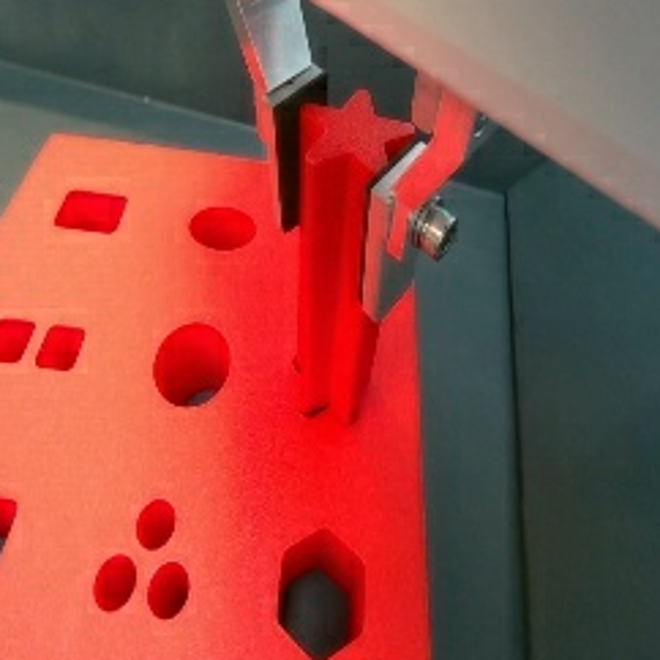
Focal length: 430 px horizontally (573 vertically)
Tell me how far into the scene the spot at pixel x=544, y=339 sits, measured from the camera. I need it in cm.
approximately 26.6 centimetres

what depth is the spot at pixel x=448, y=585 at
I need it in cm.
approximately 21.3 centimetres

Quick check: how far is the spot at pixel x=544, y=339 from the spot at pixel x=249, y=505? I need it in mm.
approximately 197 millimetres

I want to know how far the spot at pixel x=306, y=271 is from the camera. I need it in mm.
approximately 146 millimetres

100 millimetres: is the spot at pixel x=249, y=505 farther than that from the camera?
yes

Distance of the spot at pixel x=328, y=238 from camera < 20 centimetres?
yes

